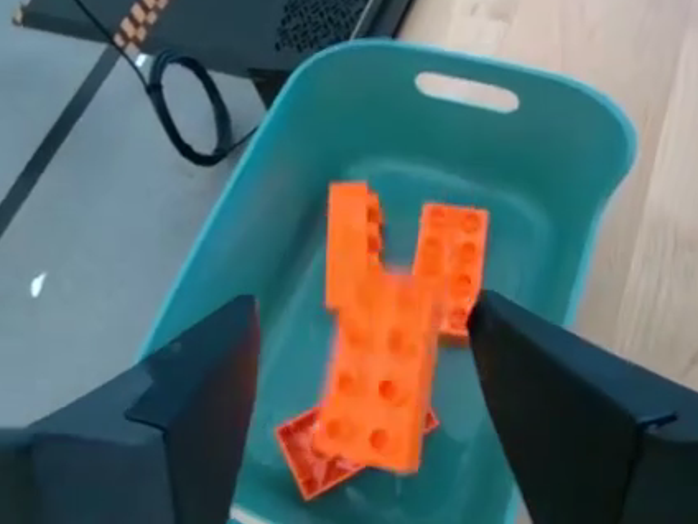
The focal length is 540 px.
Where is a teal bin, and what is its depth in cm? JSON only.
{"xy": [534, 162], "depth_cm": 25.0}
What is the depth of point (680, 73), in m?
0.28
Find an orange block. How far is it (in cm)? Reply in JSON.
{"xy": [453, 226], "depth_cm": 24.4}
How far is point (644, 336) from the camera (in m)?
0.23
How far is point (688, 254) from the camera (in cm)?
24.4
